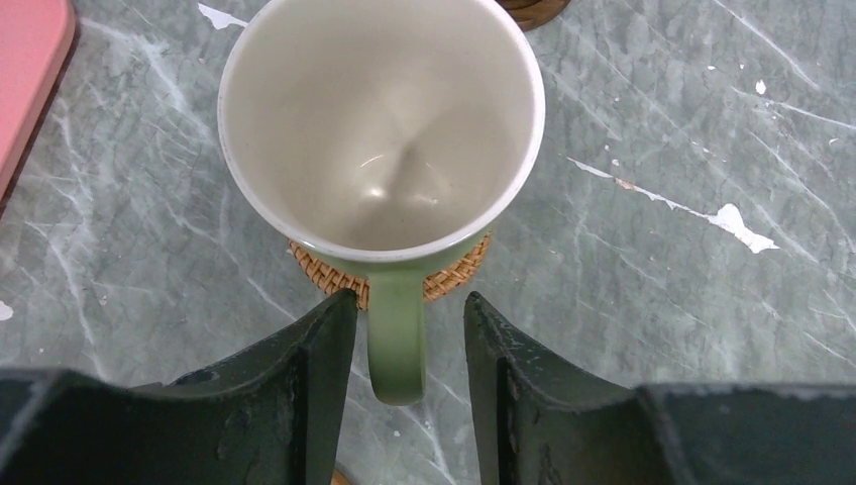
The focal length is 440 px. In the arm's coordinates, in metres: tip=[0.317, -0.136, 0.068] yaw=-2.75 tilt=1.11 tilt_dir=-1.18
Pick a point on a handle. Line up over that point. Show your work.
Handle: at (397, 318)
Going straight down, the gripper lands at: (409, 296)
Gap right in the picture ≈ -0.002 m
Gap up in the picture ≈ -0.009 m
Picture right, in the arm's axes = (cos(yaw), sin(yaw)) = (cos(-2.75), sin(-2.75)) = (-0.924, -0.382)
Picture up, in the arm's axes = (-sin(yaw), cos(yaw)) = (0.382, -0.924)
Move = gap right × picture right + gap up × picture up = -0.002 × (-0.924, -0.382) + (-0.009) × (0.382, -0.924) = (-0.002, 0.009) m
Goal = tip + move = (0.317, -0.136) + (-0.002, 0.009) = (0.315, -0.127) m
Length of the move = √((-0.002)² + 0.009²) = 0.009 m
Lined up already (within 0.02 m)? 0.009 < 0.02, so yes
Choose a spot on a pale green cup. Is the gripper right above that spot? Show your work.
Pale green cup: at (382, 98)
Going straight down, the gripper lands at: (409, 296)
Gap right in the picture ≈ -0.011 m
Gap up in the picture ≈ 0.068 m
Picture right, in the arm's axes = (cos(yaw), sin(yaw)) = (cos(-2.75), sin(-2.75)) = (-0.924, -0.382)
Picture up, in the arm's axes = (-sin(yaw), cos(yaw)) = (0.382, -0.924)
Move = gap right × picture right + gap up × picture up = -0.011 × (-0.924, -0.382) + 0.068 × (0.382, -0.924) = (0.036, -0.059) m
Goal = tip + move = (0.317, -0.136) + (0.036, -0.059) = (0.353, -0.195) m
Length of the move = √(0.036² + (-0.059)²) = 0.069 m
Lined up (within 0.02 m)? 0.069 ≥ 0.02, so no
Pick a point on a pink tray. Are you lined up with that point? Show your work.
Pink tray: at (36, 20)
Going straight down, the gripper lands at: (409, 296)
Gap right in the picture ≈ -0.196 m
Gap up in the picture ≈ 0.143 m
Picture right, in the arm's axes = (cos(yaw), sin(yaw)) = (cos(-2.75), sin(-2.75)) = (-0.924, -0.382)
Picture up, in the arm's axes = (-sin(yaw), cos(yaw)) = (0.382, -0.924)
Move = gap right × picture right + gap up × picture up = -0.196 × (-0.924, -0.382) + 0.143 × (0.382, -0.924) = (0.236, -0.057) m
Goal = tip + move = (0.317, -0.136) + (0.236, -0.057) = (0.553, -0.193) m
Length of the move = √(0.236² + (-0.057)²) = 0.243 m
Lined up (within 0.02 m)? 0.243 ≥ 0.02, so no
